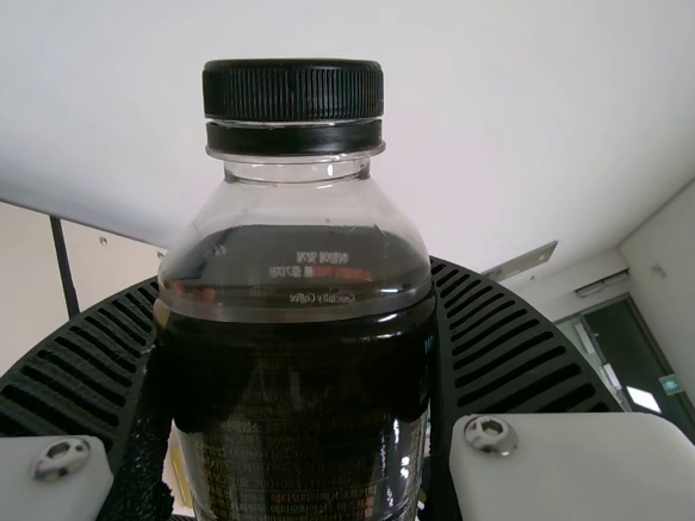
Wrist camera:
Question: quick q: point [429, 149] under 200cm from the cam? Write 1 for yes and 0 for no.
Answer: 1

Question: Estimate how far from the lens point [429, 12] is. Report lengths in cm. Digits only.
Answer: 54.9

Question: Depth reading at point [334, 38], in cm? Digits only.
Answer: 54.6

